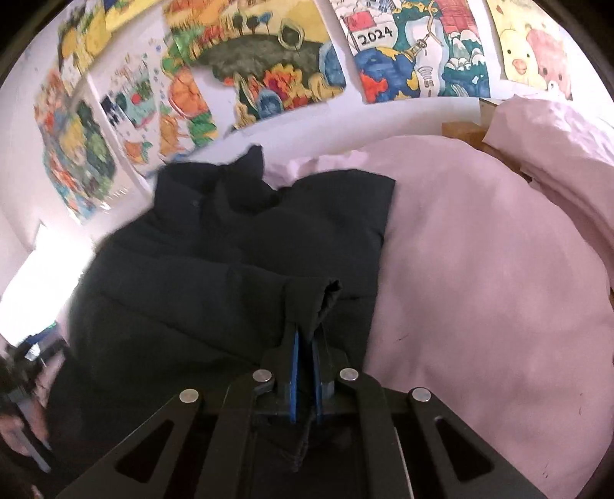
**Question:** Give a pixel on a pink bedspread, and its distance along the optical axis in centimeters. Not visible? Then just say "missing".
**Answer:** (479, 268), 12.8 centimetres

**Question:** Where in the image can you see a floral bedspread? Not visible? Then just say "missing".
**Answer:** missing

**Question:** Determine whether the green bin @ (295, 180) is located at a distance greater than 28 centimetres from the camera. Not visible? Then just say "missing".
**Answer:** missing

